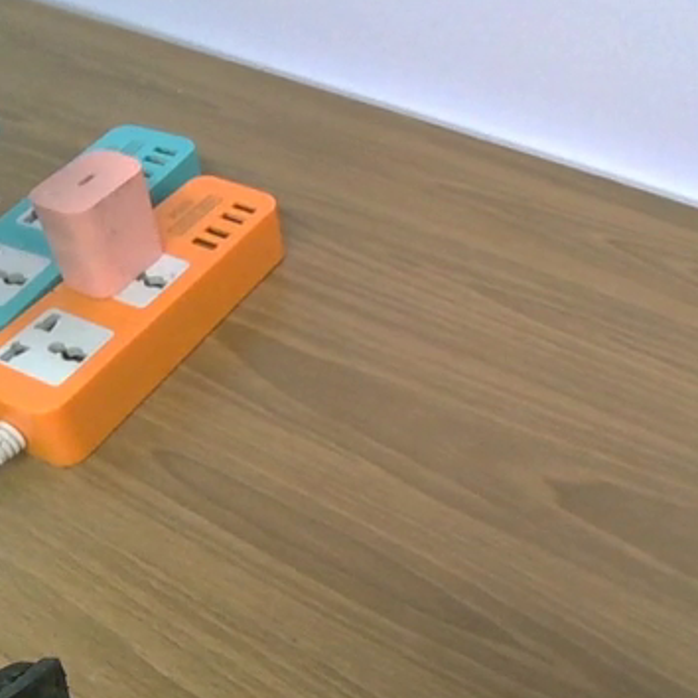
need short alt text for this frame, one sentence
Two colourful power strips and a pink plug adapter sit at the left of a wood-grain tabletop.

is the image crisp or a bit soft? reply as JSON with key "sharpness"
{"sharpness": "a bit soft"}

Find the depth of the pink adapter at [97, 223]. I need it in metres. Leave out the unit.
0.293

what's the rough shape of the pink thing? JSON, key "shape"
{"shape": "rounded cube-like block"}

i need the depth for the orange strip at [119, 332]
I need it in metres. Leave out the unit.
0.304

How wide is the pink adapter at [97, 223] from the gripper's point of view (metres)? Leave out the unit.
0.043

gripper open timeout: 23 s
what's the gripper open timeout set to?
23 s

